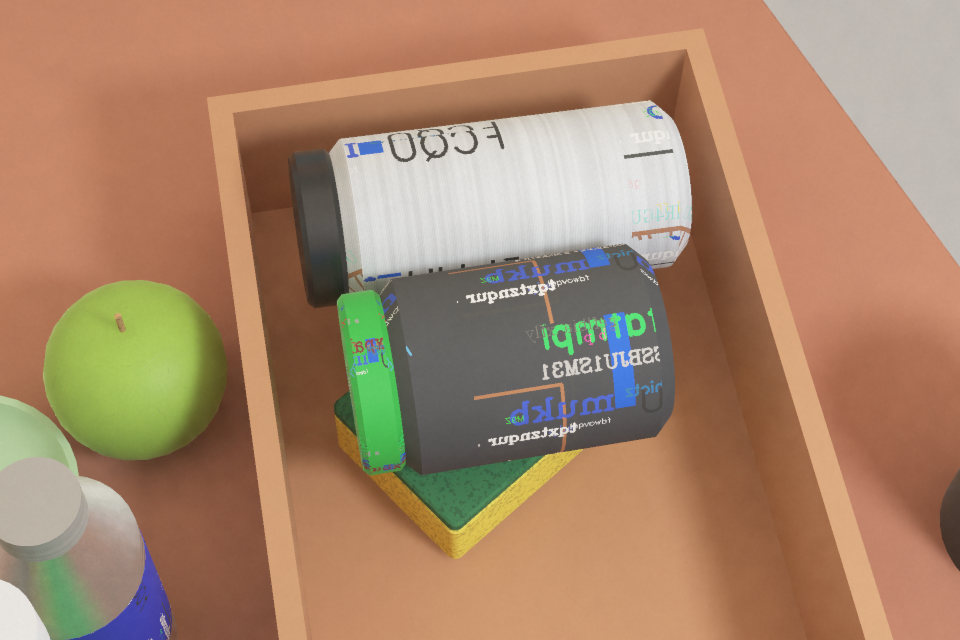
Q1. Does the camera see the surface at x=755, y=241 at a greater distance than the surface at x=520, y=41?
1. No
2. Yes
A1. 1

Q2. What's the front-to-back distance from the bottle at x=79, y=556 to the surface at x=851, y=233, relative to the camera?
1. 37.6 centimeters
2. 19.3 centimeters
A2. 2

Q3. Straight-line distance, the bottle at x=79, y=556 to the jar at x=489, y=196?
1. 92.1 centimeters
2. 19.4 centimeters
3. 42.3 centimeters
A3. 2

